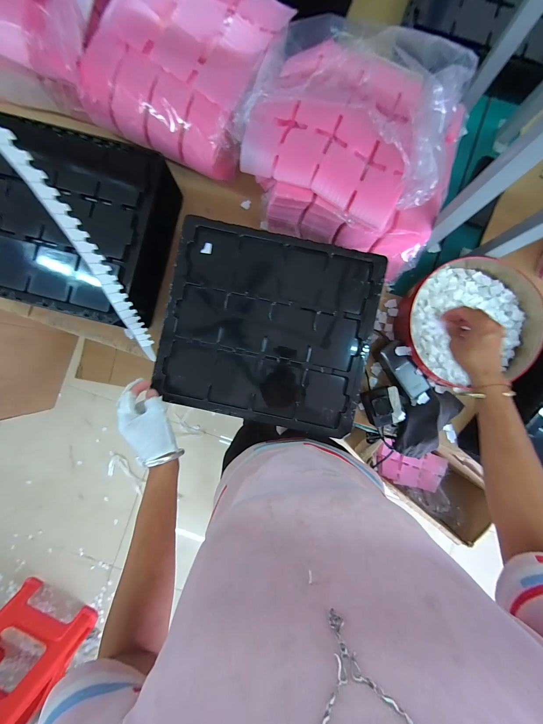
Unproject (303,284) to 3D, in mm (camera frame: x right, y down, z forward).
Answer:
(59, -144, 509)

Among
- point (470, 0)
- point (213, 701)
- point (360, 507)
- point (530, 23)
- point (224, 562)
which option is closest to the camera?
point (213, 701)

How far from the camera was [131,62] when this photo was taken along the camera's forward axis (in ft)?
1.724

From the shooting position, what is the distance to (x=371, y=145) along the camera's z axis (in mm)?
507

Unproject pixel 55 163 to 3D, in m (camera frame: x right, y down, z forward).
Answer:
(-0.407, -0.373, 0.513)

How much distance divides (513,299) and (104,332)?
36.48 inches

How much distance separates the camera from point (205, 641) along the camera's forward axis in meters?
0.180

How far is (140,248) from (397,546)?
0.602 meters

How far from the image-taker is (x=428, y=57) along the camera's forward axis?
1.438 feet

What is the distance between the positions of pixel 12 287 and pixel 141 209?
28.7cm

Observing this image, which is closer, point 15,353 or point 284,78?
point 284,78

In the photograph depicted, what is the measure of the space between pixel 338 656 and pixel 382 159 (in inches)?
26.35

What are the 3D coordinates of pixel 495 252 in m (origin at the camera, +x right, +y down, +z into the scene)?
(0.448, -0.218, 0.545)

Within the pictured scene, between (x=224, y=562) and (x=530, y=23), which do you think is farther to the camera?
(x=530, y=23)

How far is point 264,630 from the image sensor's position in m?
0.179

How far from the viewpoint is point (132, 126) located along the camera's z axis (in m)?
0.573

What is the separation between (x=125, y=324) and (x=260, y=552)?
18.55 inches

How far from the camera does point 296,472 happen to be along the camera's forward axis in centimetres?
35.8

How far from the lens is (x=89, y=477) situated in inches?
52.33

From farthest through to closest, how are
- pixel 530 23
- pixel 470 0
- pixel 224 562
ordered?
pixel 470 0
pixel 530 23
pixel 224 562

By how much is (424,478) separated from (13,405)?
1.759 metres

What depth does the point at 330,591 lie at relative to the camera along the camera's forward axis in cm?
19.7

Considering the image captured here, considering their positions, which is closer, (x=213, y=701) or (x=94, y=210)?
(x=213, y=701)
